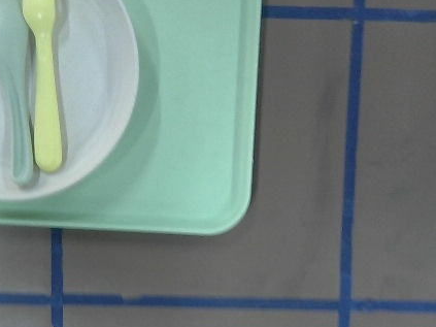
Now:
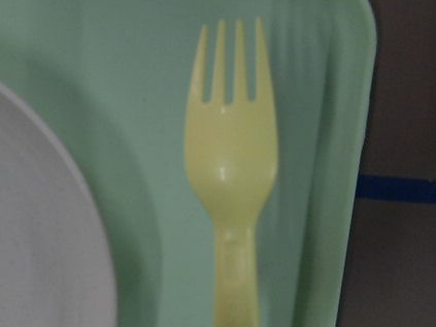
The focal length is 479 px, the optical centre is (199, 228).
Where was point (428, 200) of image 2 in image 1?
[303, 22]
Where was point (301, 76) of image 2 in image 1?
out of view
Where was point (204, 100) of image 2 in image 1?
out of view
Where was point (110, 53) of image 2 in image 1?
out of view
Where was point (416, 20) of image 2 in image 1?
out of view
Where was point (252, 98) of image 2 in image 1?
out of view
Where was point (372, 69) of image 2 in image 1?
out of view
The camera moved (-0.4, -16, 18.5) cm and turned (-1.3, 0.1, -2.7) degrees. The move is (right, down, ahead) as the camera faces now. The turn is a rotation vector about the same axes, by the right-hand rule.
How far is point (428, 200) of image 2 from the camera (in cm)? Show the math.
Same point in image 1: (303, 22)
Lens distortion: small
Without the rotation = (303, 22) rotated by (1.3, -0.1, 2.7) degrees = (313, 14)
Disparity in y = 14 - 200 = -186 px
Pixels from centre = 14 - 228 = -214 px
Depth = (focal length * move down - pixels from centre * move ahead) / disparity = (479 * (-16) - (-214) * 18.5) / (-186) = (-7664 - (-3959)) / (-186) = -3705 / (-186) = 19.9 cm
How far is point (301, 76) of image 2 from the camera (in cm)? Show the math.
Same point in image 1: out of view, so can't triangulate
Estimated depth: about 19.3 cm
